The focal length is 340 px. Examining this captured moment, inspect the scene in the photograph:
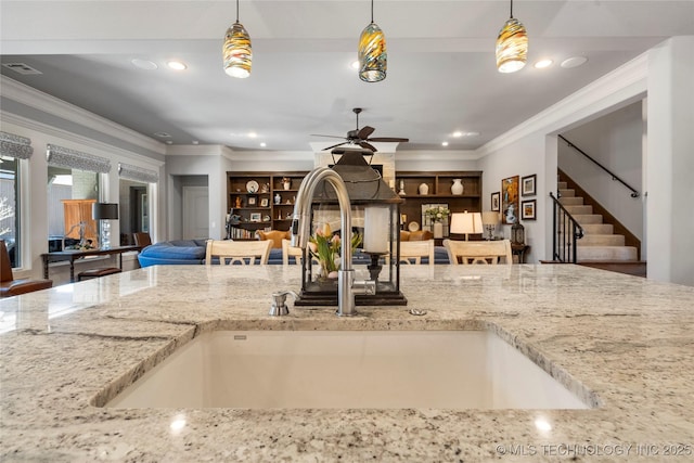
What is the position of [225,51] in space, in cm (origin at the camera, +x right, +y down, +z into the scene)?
(-59, -87, 165)

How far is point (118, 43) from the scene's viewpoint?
2.45m

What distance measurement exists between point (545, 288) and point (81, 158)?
5876mm

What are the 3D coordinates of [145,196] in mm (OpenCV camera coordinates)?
(-3891, -671, 6621)

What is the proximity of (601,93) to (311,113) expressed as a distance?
11.4ft

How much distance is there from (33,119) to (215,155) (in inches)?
121

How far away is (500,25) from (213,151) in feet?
19.4

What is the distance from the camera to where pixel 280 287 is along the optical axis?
3.90 ft

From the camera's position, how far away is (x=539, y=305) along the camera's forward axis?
3.05ft

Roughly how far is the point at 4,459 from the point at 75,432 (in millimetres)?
57

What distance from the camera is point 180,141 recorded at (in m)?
6.49

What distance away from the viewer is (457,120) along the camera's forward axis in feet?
17.0

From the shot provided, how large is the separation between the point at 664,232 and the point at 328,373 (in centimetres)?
296

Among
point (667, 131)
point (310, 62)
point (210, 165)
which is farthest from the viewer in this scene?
point (210, 165)

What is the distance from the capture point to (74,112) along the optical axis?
15.2 feet

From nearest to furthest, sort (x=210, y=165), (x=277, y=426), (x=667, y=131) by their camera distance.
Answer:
(x=277, y=426) → (x=667, y=131) → (x=210, y=165)

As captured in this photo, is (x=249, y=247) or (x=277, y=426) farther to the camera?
(x=249, y=247)

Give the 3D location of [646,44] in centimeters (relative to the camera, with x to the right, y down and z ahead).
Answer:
(217, -135, 248)

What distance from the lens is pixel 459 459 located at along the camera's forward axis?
333 mm

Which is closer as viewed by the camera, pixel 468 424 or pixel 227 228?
pixel 468 424

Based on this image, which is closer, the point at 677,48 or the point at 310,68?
the point at 677,48

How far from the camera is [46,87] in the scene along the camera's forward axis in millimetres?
3924

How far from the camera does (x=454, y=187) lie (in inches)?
293
